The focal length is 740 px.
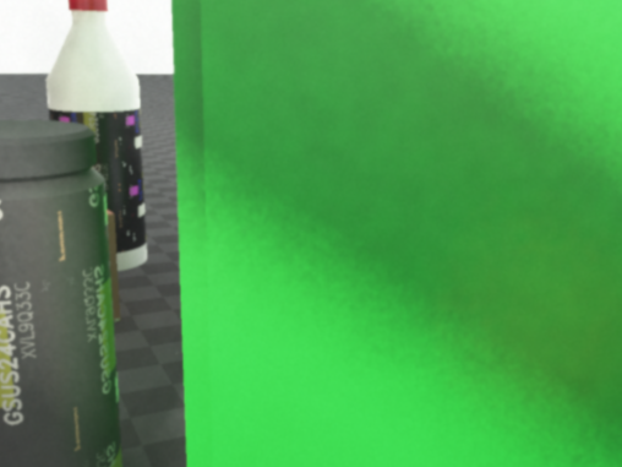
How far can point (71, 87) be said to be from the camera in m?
0.570

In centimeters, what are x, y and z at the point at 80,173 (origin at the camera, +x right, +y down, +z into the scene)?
(-8.4, -2.2, 27.4)

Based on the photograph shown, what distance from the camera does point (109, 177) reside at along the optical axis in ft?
1.940

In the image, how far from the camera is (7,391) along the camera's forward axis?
0.269m

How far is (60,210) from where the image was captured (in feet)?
0.862

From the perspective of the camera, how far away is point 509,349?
244mm

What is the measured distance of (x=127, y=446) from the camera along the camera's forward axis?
1.159 ft

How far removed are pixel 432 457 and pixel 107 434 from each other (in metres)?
0.132

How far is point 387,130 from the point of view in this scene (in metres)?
0.223

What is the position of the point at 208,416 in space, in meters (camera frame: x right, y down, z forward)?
(-0.034, 0.061, 0.248)

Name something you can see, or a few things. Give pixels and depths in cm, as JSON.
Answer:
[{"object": "bottle", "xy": [108, 109], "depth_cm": 57.9}, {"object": "jar", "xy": [21, 319], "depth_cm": 26.4}]

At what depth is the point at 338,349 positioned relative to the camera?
24.1cm
